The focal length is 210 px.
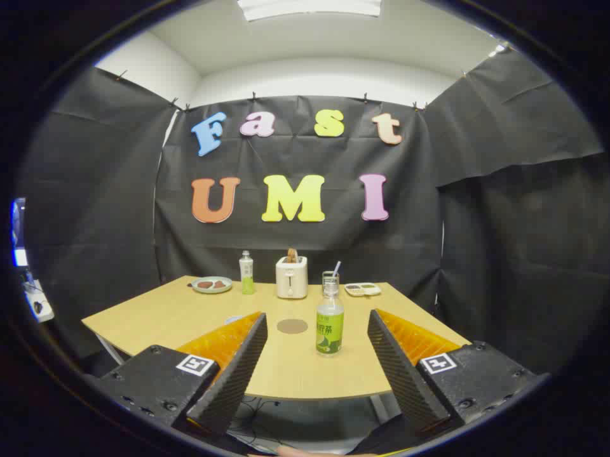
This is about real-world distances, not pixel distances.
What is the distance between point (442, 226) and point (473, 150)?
57.8cm

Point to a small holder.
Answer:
(330,277)

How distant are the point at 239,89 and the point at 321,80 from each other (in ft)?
2.129

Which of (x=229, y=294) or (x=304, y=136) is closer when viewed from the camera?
(x=229, y=294)

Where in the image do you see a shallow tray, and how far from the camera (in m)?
(362, 289), 0.833 m

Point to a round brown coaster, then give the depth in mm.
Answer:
(292,326), 545 mm

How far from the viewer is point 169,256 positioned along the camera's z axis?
1078 millimetres

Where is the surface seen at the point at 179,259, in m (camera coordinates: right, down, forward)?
(-0.791, 0.218, 1.094)

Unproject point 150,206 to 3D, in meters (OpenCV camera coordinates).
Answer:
(-1.014, -0.169, 1.038)

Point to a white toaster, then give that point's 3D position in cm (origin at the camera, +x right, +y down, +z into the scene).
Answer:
(291, 277), at (-5.3, 22.2, 78.6)

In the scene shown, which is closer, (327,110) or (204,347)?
(204,347)

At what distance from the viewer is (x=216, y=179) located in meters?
1.137

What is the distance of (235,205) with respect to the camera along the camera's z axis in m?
1.129

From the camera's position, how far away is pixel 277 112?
116.7cm

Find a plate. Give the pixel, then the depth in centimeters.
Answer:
[211,284], 87.9 centimeters

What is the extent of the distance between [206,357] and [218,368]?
14mm

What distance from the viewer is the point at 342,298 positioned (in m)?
0.772

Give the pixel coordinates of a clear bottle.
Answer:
(329, 325)

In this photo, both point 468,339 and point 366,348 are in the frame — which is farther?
point 468,339

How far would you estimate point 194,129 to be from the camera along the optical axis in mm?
1137

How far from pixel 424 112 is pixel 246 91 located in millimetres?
1361

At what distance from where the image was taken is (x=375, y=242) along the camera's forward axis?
3.599ft

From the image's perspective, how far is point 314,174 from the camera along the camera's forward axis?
114.8cm
